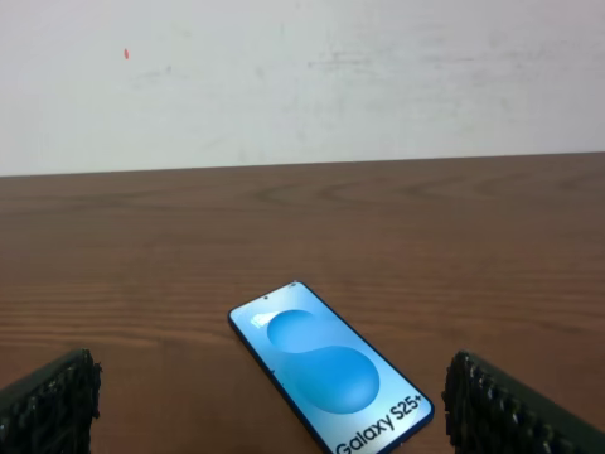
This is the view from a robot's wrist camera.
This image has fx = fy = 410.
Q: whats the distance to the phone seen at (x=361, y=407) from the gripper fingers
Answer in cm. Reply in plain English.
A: The Euclidean distance from the gripper fingertips to the phone is 19.4 cm.
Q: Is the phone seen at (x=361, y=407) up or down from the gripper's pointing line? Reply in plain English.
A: For pointing at the phone seen at (x=361, y=407), the required vertical shift in the gripper frame is down.
